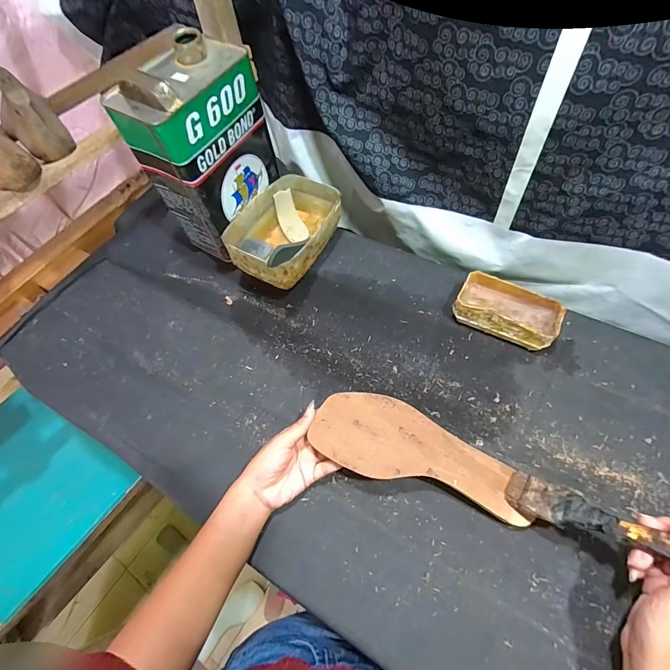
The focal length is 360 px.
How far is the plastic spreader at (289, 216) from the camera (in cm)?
59.2
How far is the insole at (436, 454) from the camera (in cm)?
38.0
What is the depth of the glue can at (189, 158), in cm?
52.0
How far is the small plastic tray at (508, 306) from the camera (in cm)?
47.8
